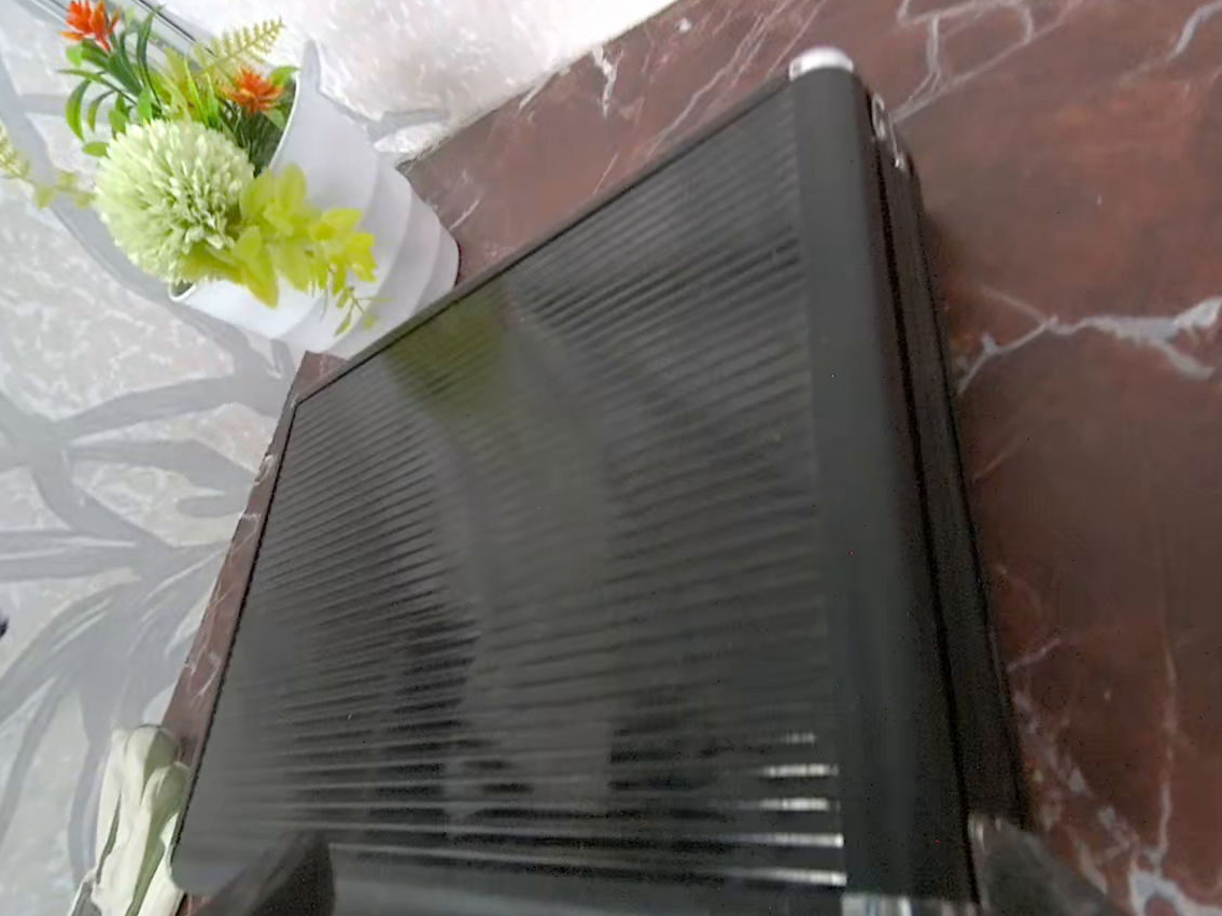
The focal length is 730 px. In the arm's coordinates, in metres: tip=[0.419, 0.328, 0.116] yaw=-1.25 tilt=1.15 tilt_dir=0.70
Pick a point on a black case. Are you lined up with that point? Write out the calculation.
Black case: pixel (612, 679)
Where the gripper would land if it went straight down: (806, 876)
Offset right in the image ≈ -0.042 m
Offset up in the image ≈ 0.037 m
Image right, in the arm's axes = (cos(yaw), sin(yaw)) = (cos(-1.25), sin(-1.25)) = (0.315, -0.949)
Image up, in the arm's axes = (-sin(yaw), cos(yaw)) = (0.949, 0.315)
Move = offset right · image right + offset up · image up = -0.042 · (0.315, -0.949) + 0.037 · (0.949, 0.315) = (0.022, 0.052) m
Target = tip + move = (0.419, 0.328) + (0.022, 0.052) = (0.441, 0.380) m
Length of the move = √(0.022² + 0.052²) = 0.056 m
Lined up (within 0.02 m)? 0.056 ≥ 0.02, so no
